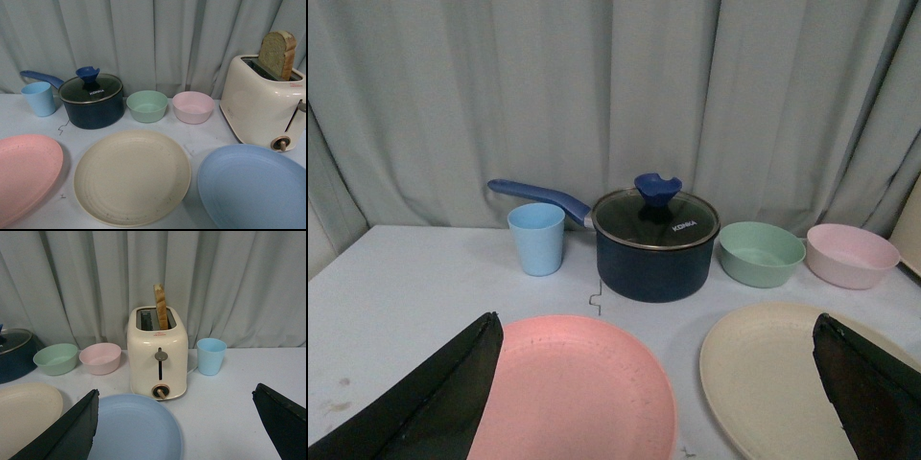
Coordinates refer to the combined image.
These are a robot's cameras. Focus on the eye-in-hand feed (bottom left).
**How far off is the cream toaster at (157, 354) from whoever took this picture? Tell me briefly.**
Estimated at 35.8 centimeters.

**Looking at this photo, what's the depth of the surface at (121, 340)? Tell me briefly.**
Around 59.4 centimeters.

**Determine whether the surface at (246, 371) is located at a distance greater than 31 centimeters from the camera. True or false?**
true

**Can you tell me whether the surface at (275, 346) or the surface at (111, 366) is closer to the camera? Tell me briefly.**
The surface at (111, 366) is in front.

**The surface at (138, 369) or the surface at (193, 328), which one's closer? Tell me briefly.**
That's the surface at (138, 369).

**Is the surface at (145, 433) less than 20 centimeters away from where the picture was taken? True or false?**
false

